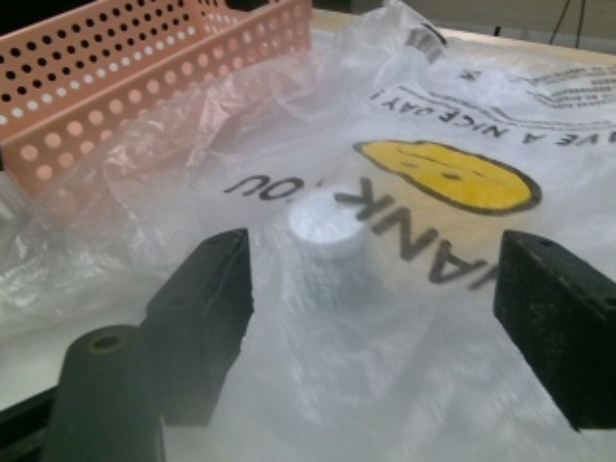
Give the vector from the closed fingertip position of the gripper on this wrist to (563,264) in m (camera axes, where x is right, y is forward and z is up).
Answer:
(0.032, -0.035, 0.000)

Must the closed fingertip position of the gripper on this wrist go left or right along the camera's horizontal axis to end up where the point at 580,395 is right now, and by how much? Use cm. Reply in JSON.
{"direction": "right", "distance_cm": 3.1}

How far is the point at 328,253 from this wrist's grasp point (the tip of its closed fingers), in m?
0.13

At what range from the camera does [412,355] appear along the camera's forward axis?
0.653 ft

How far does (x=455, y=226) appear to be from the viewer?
0.24 m

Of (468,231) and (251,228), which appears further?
(251,228)

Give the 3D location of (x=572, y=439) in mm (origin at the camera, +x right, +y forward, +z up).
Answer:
(106, 160, -84)

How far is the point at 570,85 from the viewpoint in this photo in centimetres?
29.8

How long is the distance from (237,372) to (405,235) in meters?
0.12

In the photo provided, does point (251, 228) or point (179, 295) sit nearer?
point (179, 295)

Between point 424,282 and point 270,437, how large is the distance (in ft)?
0.36

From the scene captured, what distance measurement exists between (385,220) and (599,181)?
129 millimetres

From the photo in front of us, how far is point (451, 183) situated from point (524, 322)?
0.19 metres

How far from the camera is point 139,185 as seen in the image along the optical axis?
323 millimetres

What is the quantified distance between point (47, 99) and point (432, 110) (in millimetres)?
371

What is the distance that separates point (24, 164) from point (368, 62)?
0.26 meters

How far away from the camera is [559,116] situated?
0.29 m

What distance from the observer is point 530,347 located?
3.34 inches

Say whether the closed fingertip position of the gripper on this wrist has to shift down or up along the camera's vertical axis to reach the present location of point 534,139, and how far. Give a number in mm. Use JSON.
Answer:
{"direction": "up", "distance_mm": 70}

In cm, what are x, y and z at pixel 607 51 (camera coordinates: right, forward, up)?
(93.4, 123.4, 56.2)

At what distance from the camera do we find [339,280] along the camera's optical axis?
0.24 m

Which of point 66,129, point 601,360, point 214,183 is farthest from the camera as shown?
point 214,183

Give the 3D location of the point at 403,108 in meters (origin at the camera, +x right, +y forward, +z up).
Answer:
(0.078, 0.335, 0.099)

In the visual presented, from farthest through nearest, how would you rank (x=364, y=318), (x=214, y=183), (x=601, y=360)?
(x=214, y=183) > (x=364, y=318) > (x=601, y=360)

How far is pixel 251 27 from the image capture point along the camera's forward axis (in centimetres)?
32.7

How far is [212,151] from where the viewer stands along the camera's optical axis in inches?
13.68

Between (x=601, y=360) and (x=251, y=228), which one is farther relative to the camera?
(x=251, y=228)
